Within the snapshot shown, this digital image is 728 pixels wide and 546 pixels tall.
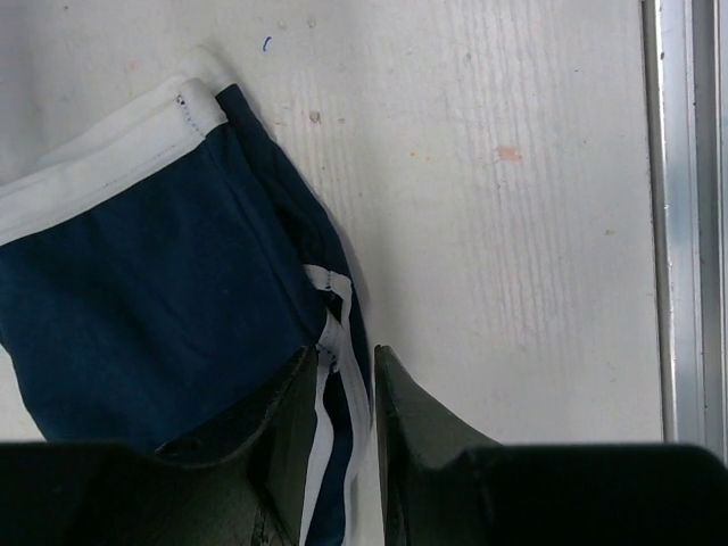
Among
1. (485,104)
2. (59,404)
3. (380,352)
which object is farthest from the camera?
(59,404)

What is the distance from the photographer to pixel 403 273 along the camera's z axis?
172 millimetres

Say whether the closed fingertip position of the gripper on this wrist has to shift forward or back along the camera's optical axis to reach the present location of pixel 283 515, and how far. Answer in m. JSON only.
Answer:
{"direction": "back", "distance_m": 0.060}

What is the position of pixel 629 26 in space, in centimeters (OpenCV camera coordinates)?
(8.7, -8.4, 14.7)

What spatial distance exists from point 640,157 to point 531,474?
0.522ft

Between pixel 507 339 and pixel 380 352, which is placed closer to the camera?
pixel 380 352

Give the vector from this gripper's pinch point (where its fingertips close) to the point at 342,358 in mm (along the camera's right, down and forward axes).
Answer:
(-2, 6, 15)

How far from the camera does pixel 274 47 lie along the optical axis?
0.16 metres

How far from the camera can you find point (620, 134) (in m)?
0.15

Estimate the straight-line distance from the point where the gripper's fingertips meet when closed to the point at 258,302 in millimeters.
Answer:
41

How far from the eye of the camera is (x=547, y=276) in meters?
0.17

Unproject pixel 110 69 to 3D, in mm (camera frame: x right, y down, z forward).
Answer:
(-98, -78, 165)

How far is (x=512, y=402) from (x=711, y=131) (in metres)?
0.12

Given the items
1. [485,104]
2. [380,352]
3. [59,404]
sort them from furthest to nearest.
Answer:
1. [59,404]
2. [485,104]
3. [380,352]

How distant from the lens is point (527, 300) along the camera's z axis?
16.9 centimetres

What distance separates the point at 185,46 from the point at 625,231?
0.17 metres

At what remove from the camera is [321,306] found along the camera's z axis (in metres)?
0.16

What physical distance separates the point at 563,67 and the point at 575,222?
5.4cm

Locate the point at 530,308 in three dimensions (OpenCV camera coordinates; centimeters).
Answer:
(6.1, 1.2, 17.0)

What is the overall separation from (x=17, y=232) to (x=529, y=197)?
7.49 inches

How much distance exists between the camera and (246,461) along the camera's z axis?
0.06 meters

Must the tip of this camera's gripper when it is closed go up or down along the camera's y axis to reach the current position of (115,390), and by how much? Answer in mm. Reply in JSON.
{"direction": "down", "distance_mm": 22}

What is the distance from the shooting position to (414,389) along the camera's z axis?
10.2 cm

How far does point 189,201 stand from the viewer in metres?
0.16
